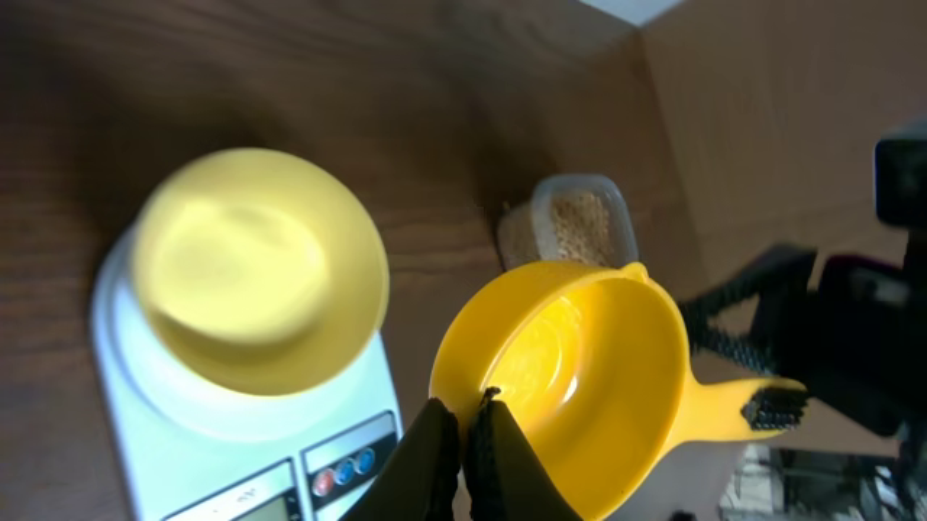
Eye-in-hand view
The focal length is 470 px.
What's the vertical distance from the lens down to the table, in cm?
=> around 29.8 cm
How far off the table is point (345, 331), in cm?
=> around 6.7 cm
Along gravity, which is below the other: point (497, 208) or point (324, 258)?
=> point (497, 208)
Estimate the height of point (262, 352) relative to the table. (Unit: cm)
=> around 4.0 cm
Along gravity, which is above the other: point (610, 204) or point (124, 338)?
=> point (610, 204)
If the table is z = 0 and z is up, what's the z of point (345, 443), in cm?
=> around 2.1 cm
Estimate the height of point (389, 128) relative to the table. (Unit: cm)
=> around 0.0 cm
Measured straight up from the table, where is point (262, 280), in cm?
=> around 3.9 cm
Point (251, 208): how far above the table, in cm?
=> around 4.6 cm
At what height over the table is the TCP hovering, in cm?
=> around 22.5 cm
